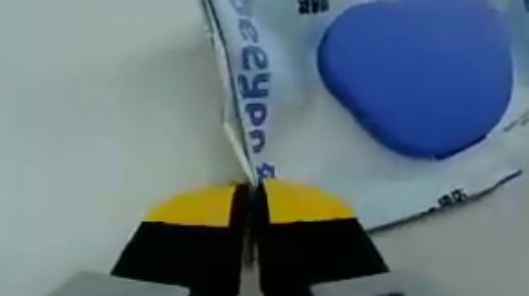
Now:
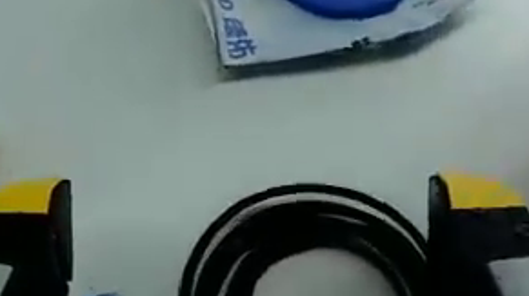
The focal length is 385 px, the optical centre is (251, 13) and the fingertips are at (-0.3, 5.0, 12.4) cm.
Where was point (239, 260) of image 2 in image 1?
out of view
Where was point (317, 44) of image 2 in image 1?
[392, 204]
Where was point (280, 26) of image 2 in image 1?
[338, 173]
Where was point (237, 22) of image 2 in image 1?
[271, 171]
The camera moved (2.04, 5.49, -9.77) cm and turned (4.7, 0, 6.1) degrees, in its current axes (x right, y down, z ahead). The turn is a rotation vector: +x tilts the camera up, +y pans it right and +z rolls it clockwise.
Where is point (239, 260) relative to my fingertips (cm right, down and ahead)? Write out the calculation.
In image 1: out of view, so can't triangulate
Depth by eye ~ 13.4 cm
Right of the camera ~ -0.5 cm
Down from the camera ~ 10.1 cm
Offset = (right, down, depth) - fingertips = (-0.5, 10.1, 13.4) - (-0.3, 5.0, 12.4) = (-0.2, 5.1, 1.0) cm
Between the fingers? no
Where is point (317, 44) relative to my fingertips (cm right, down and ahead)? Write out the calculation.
In image 1: (392, 204)
Lens distortion: too large to triangulate
Depth by eye ~ 20.9 cm
Right of the camera = (x - centre x) * depth / focal length = (317 - 251) * 20.9 / 385 = 3.6 cm
Down from the camera = (y - centre y) * depth / focal length = (44 - 13) * 20.9 / 385 = 1.7 cm
Offset = (right, down, depth) - fingertips = (3.6, 1.7, 20.9) - (-0.3, 5.0, 12.4) = (3.9, -3.3, 8.5) cm
Between the fingers? no
